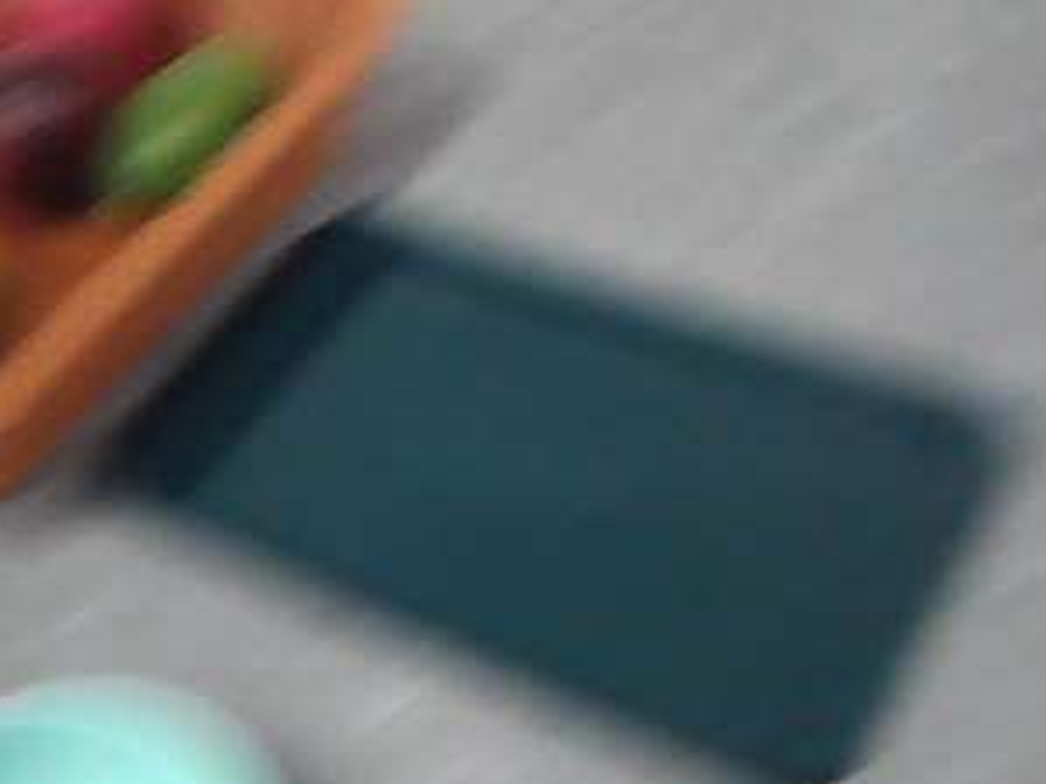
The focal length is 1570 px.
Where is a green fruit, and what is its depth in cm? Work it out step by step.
Location: (197, 99)
Opposite edges: (103, 194), (246, 50)
Span in the image = √((246 - 103)² + (194 - 50)²) = 203 px
Actual span ≈ 7.7 cm
Depth = focal length × actual span / span in the image = 1570 × 7.7 / 203 = 59.6 cm
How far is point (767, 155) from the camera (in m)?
0.62
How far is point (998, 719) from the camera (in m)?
0.44
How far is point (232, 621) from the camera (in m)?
0.50
